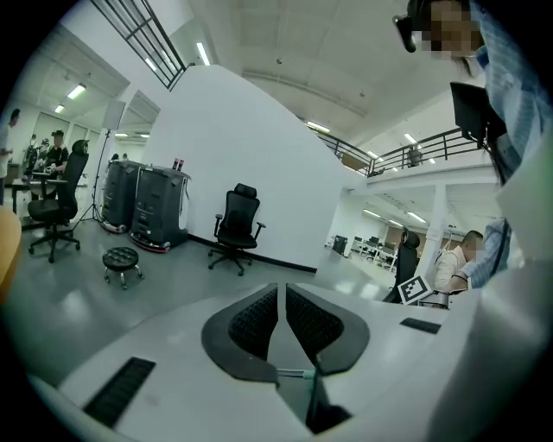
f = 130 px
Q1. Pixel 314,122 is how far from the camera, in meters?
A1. 5.79 m

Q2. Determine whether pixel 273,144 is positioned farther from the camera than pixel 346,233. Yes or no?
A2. No

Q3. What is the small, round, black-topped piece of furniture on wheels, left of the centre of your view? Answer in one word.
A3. Stool

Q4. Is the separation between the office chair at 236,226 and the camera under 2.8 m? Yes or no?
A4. Yes

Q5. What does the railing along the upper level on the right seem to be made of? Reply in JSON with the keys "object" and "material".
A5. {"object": "railing", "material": "metal"}

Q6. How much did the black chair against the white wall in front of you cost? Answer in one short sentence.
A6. I can't tell its price from this photo.

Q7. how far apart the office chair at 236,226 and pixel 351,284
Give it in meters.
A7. 2.34 m

